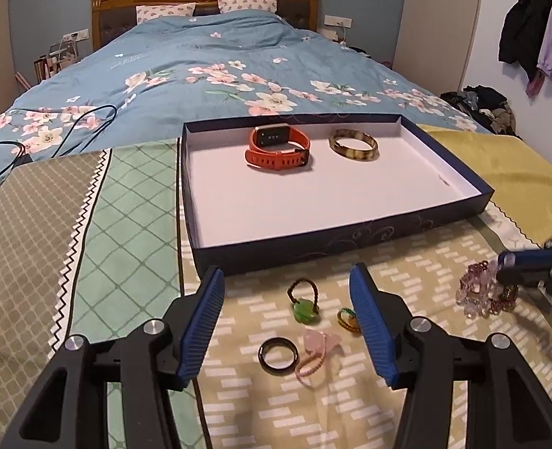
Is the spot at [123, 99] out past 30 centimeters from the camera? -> Yes
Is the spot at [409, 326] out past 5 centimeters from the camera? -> Yes
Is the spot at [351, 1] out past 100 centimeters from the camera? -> Yes
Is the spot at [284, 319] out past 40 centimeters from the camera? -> No
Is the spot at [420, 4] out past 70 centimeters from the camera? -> Yes
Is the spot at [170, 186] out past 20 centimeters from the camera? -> Yes
